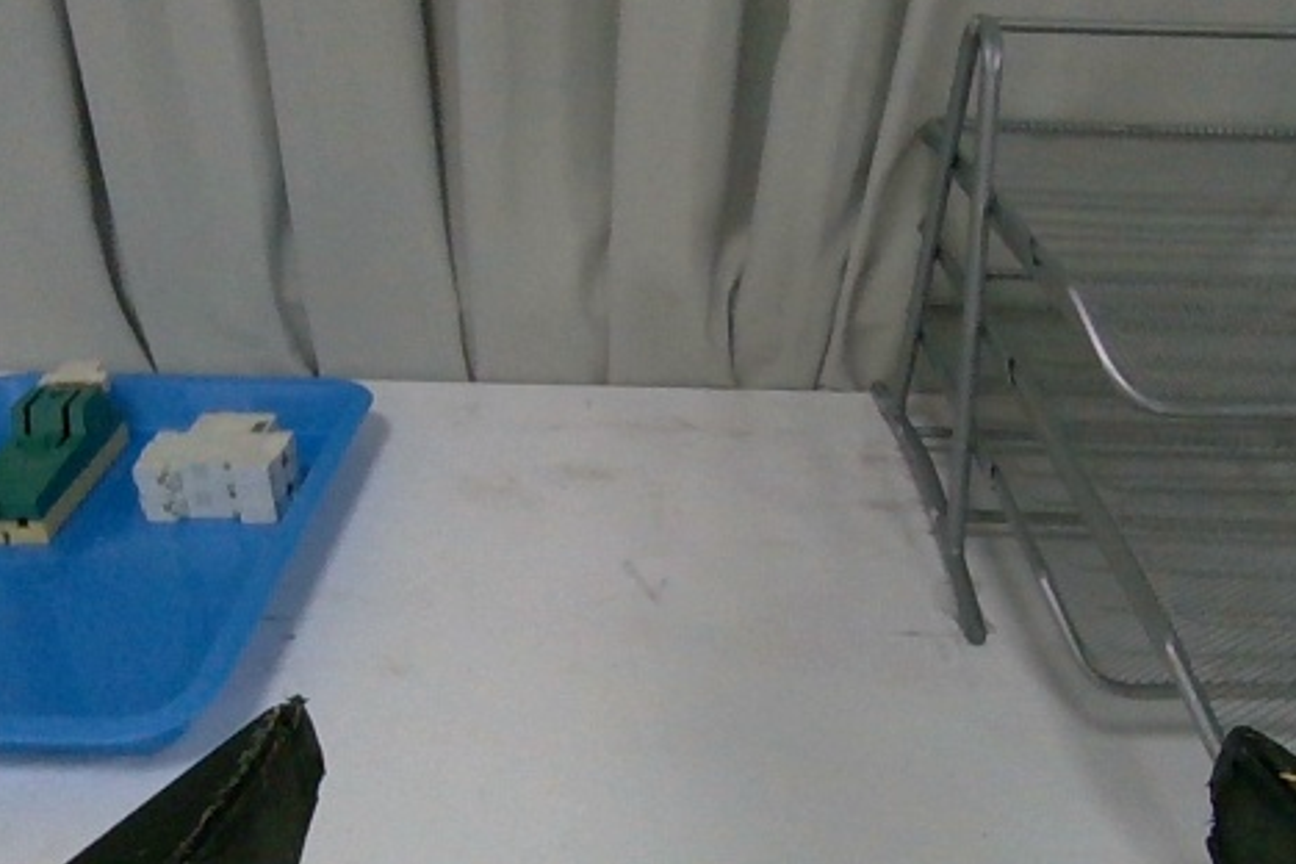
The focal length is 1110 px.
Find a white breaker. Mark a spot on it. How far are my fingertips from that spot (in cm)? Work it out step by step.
Where the fingertips would meet: pixel (744, 718), depth ~ 10.2 cm
White breaker: pixel (214, 469), depth ~ 59.6 cm
Forward = object depth - fingertip depth = 59.6 - 10.2 = 49.4 cm
Right of the fingertips ~ -24.2 cm
Down from the fingertips ~ -3.0 cm
Total distance = sqrt(forward**2 + right**2 + down**2) = sqrt(49.4**2 + (-24.2)**2 + (-3.0)**2) = 55.1 cm
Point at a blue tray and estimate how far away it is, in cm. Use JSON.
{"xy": [29, 566], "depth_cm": 57.1}
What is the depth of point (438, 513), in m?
0.625
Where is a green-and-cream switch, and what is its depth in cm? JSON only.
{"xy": [40, 455], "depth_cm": 61.5}
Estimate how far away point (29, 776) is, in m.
0.449
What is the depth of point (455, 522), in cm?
61.7
